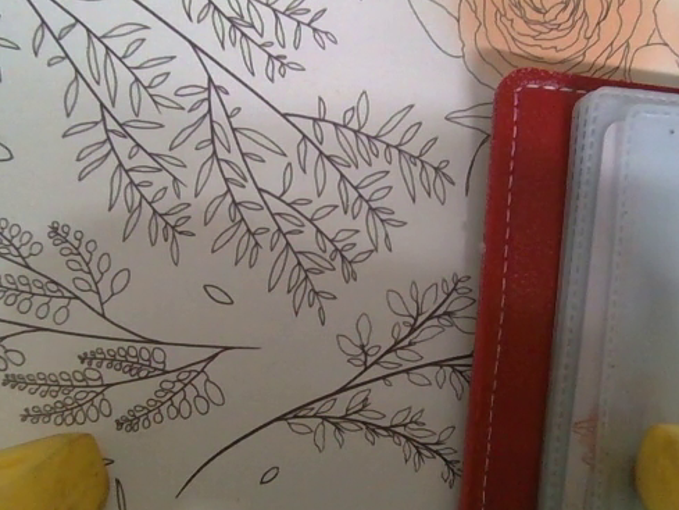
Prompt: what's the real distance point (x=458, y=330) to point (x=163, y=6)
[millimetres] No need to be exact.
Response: approx. 80 millimetres

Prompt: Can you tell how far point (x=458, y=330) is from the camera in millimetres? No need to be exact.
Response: approx. 100 millimetres

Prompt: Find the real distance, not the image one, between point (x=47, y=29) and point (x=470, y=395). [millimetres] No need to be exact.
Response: approx. 101 millimetres

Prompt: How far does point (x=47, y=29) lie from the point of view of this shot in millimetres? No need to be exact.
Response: approx. 97 millimetres

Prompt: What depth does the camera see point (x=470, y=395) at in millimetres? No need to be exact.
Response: approx. 99 millimetres

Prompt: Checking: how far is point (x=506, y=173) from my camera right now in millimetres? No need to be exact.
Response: approx. 93 millimetres

